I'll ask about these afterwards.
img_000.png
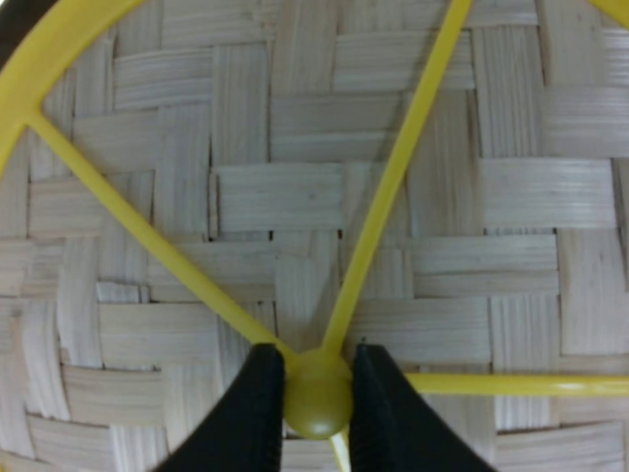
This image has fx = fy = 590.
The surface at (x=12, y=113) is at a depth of 5.2 inches.
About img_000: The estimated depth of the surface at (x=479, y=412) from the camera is 4.8 inches.
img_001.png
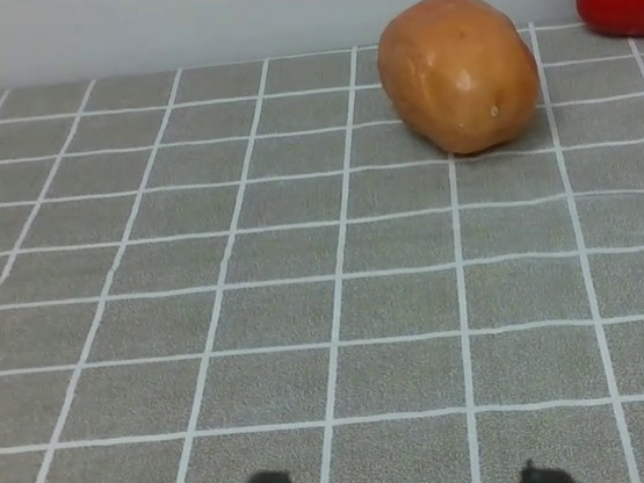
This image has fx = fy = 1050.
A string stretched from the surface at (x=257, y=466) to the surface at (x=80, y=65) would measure 12.5 inches.
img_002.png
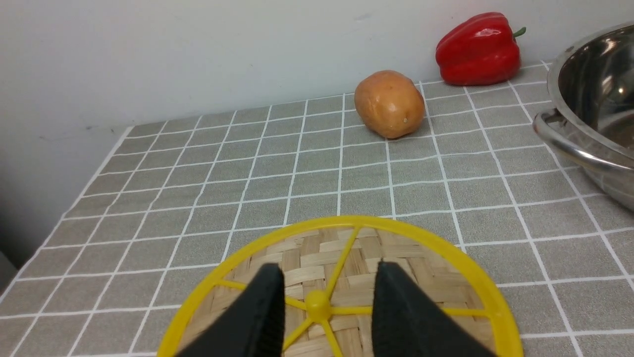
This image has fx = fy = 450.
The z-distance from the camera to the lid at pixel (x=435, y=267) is 11.2 inches.
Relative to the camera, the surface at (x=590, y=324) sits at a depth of 10.2 inches.
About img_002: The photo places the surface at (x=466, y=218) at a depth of 13.6 inches.
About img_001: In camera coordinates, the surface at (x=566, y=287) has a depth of 14.7 inches.
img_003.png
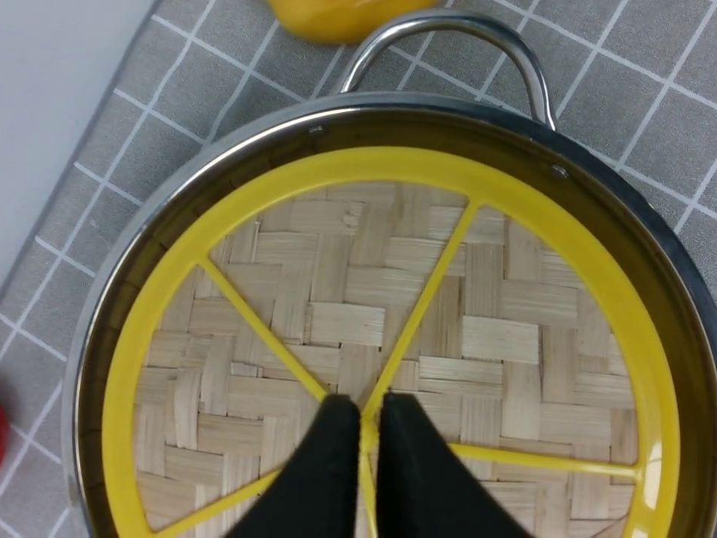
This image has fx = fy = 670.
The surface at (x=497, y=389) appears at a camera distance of 9.5 inches.
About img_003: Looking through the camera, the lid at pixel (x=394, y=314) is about 9.9 inches away.
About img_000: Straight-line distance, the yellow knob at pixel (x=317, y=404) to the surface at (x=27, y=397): 2.9 inches.
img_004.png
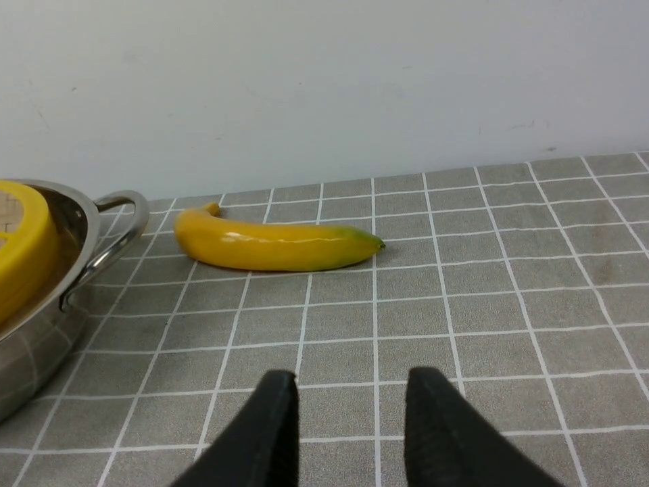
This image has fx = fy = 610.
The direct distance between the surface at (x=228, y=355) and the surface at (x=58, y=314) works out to 4.2 inches.
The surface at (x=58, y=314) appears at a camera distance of 14.6 inches.
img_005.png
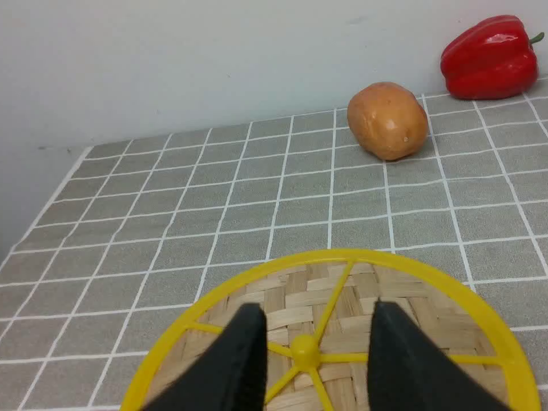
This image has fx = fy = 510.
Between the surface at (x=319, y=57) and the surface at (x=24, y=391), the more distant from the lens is the surface at (x=319, y=57).
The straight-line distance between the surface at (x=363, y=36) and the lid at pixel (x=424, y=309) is 12.9 inches.
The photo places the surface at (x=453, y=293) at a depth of 11.3 inches.
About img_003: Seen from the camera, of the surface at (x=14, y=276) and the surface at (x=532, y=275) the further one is the surface at (x=14, y=276).
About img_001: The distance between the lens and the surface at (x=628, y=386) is 12.9 inches.
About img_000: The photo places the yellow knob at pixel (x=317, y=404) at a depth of 4.2 inches.
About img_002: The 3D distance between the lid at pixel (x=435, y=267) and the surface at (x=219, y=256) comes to 6.8 inches.
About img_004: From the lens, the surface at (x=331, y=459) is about 12.6 inches away.
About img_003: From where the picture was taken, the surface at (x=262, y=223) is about 10.4 inches away.
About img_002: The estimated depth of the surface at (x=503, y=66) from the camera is 18.9 inches.
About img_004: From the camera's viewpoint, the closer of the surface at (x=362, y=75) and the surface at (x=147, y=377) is the surface at (x=147, y=377).
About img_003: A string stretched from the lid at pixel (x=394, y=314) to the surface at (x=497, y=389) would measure 1.8 inches.
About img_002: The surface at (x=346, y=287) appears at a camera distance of 11.3 inches.
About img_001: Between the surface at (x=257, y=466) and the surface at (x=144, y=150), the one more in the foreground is the surface at (x=257, y=466).
